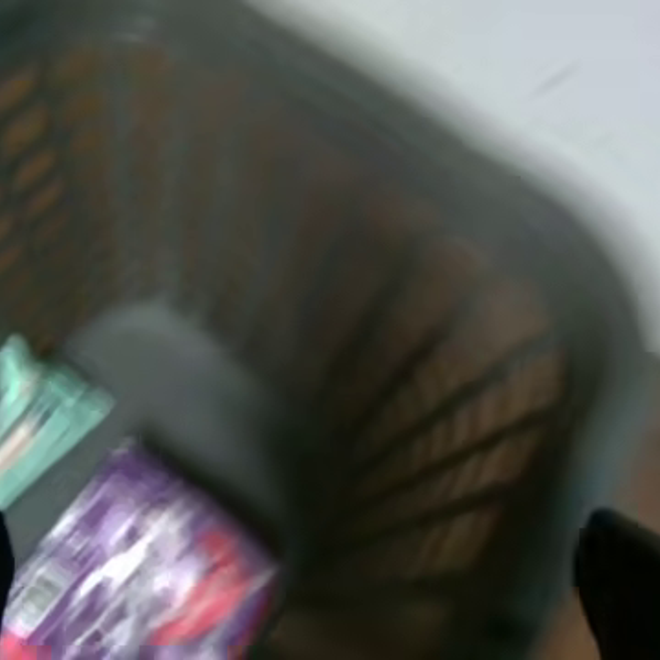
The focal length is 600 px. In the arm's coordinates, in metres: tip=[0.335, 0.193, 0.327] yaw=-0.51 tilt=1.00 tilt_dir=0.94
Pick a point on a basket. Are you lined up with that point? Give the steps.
Basket: at (109, 176)
Going straight down, the gripper lands at: (190, 637)
Offset right in the image ~ -0.073 m
Offset up in the image ~ 0.227 m
Image right, in the arm's axes = (cos(yaw), sin(yaw)) = (cos(-0.51), sin(-0.51)) = (0.873, -0.488)
Image up, in the arm's axes = (-sin(yaw), cos(yaw)) = (0.488, 0.873)
Move = offset right * image right + offset up * image up = -0.073 * (0.873, -0.488) + 0.227 * (0.488, 0.873) = (0.047, 0.234) m
Target = tip + move = (0.335, 0.193) + (0.047, 0.234) = (0.382, 0.427) m
Distance to move = sqrt(0.047**2 + 0.234**2) = 0.239 m
Lined up (within 0.02 m)? 0.239 >= 0.02, so no
